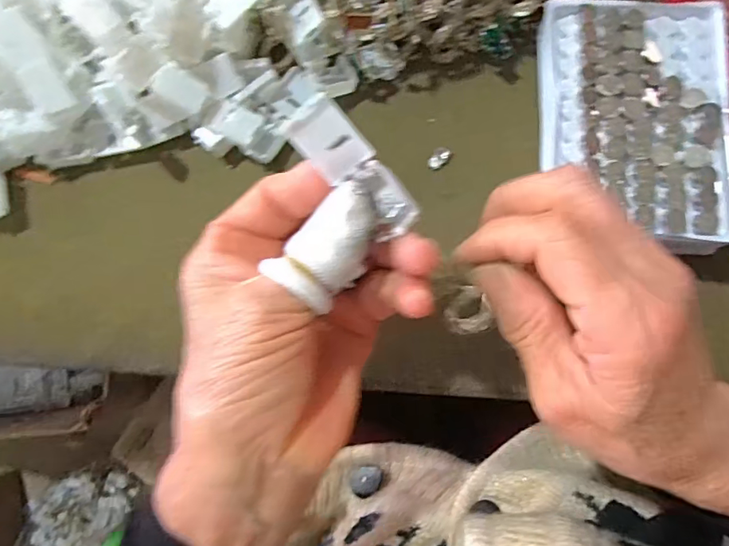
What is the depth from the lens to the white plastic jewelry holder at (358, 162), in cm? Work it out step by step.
Edge pixels: (298, 107), (408, 229)
True span across the view ≈ 5.8 cm
Span in the image = sqrt((408 - 298)^2 + (229 - 107)^2) = 164 px
Focal length ≈ 510 px
Depth = focal length * true span / span in the image = 510 * 5.8 / 164 = 18.0 cm
